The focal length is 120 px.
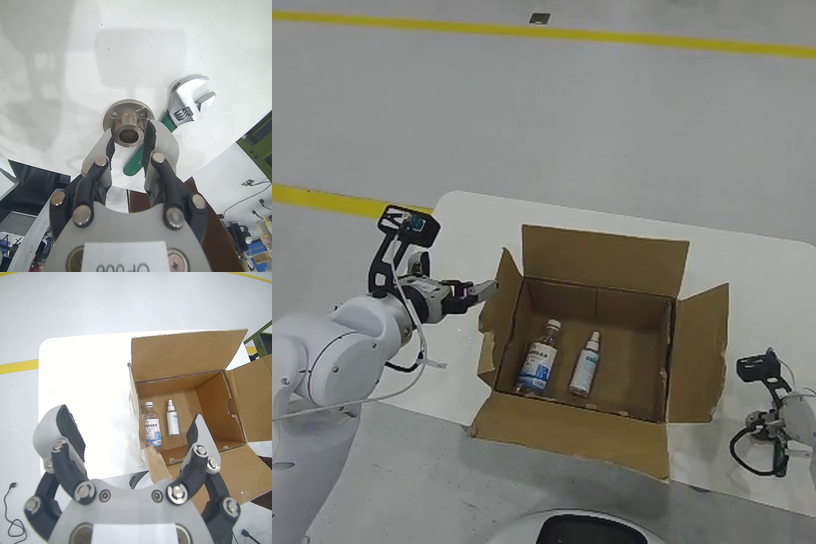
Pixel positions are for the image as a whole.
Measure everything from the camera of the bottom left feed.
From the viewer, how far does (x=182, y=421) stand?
19.82 inches

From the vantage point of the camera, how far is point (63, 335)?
1190 millimetres

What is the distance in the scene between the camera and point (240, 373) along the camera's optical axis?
360mm

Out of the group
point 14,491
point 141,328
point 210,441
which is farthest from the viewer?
point 141,328

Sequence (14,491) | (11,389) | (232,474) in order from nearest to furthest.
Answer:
(232,474) → (14,491) → (11,389)

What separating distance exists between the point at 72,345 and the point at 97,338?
0.367 feet

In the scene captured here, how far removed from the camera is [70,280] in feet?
4.41

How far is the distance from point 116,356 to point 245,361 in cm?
64.4

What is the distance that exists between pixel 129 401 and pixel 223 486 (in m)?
0.44

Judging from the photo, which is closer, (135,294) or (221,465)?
(221,465)

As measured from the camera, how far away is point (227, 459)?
317 millimetres

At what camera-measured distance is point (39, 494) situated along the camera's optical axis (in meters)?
0.07

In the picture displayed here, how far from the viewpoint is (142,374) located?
0.33 metres

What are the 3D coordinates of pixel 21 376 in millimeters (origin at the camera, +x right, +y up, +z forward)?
(-1070, 292, 1057)

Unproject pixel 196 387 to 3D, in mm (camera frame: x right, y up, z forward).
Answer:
(256, 89, 523)

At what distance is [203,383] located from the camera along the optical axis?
0.48 meters

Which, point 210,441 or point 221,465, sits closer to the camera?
point 210,441

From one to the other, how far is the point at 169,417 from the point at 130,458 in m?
0.21

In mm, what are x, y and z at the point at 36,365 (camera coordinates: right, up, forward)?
(-943, 405, 1095)

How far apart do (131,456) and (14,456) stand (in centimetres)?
111.5

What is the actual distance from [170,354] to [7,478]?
1.46 m

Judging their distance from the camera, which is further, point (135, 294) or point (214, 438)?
point (135, 294)

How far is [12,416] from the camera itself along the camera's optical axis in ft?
3.21
